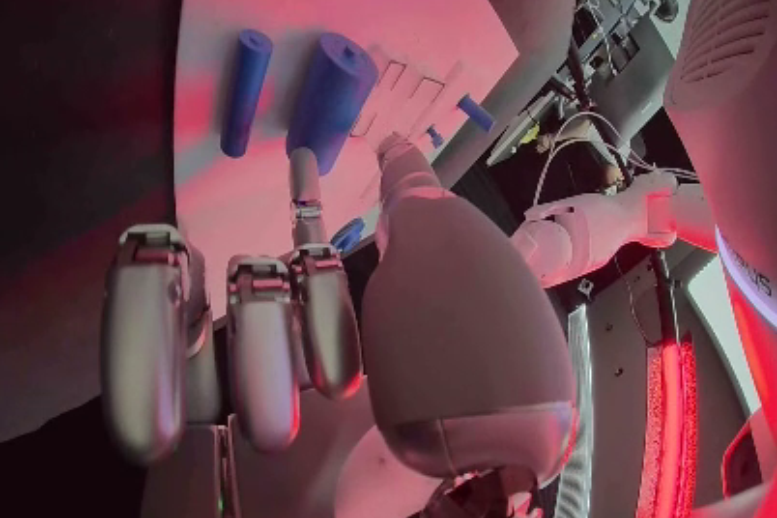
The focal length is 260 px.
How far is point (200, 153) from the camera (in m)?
0.118
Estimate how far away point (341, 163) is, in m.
0.225
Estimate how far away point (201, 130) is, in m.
0.109
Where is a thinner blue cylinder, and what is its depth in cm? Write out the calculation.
Location: (244, 87)
Endpoints: (233, 158), (257, 32)
Size in the image = √((257 - 233)² + (158 - 32)²) = 128 px
True size ≈ 4.8 cm
Distance = focal length × true size / size in the image = 260 × 4.8 / 128 = 9.8 cm
